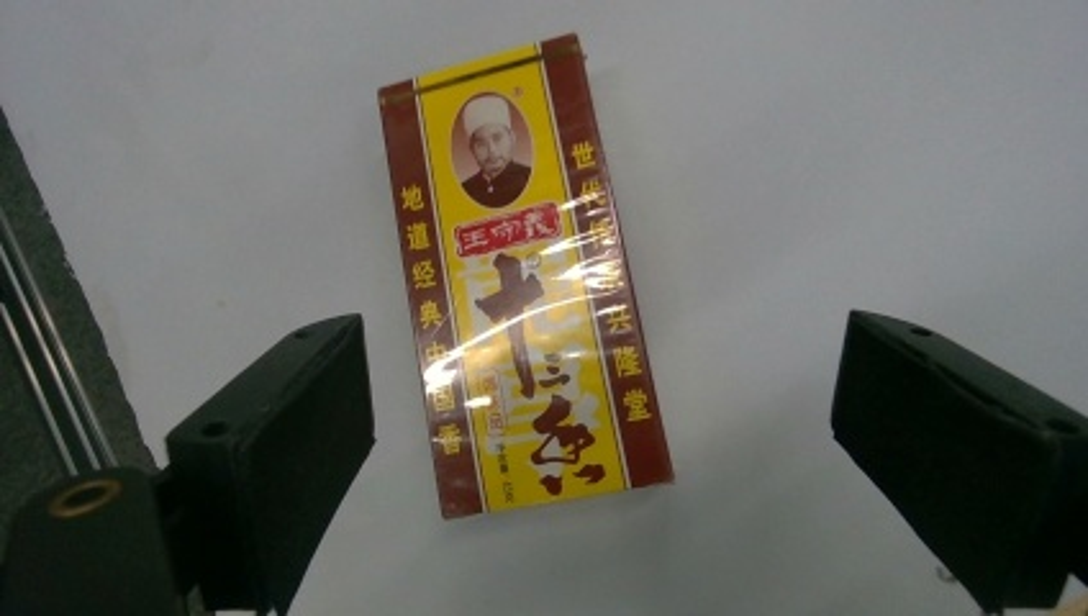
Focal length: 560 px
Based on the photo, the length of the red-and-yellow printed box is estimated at 119 mm.
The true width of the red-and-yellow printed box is 58 mm.
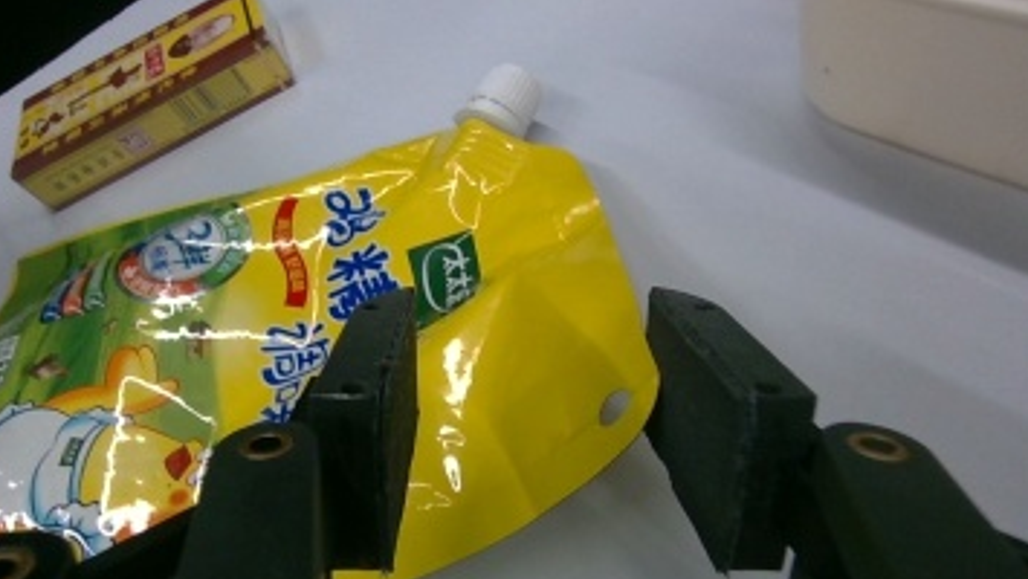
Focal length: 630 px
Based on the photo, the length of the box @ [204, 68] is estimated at 119 mm.
